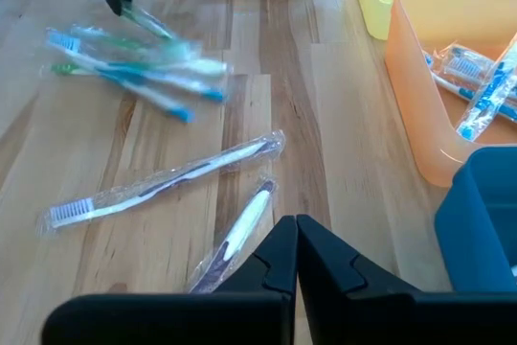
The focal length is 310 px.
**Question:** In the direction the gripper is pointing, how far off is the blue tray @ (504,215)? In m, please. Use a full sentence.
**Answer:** The along-axis distance from the fingertips to the blue tray works out to 0.109m.

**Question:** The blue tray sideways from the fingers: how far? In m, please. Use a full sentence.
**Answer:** The left/right gap between the gripper fingers and the blue tray measures 0.164m right.

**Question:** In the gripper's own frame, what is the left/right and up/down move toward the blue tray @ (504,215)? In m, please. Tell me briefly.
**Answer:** Shift 0.164m right and 0.055m down.

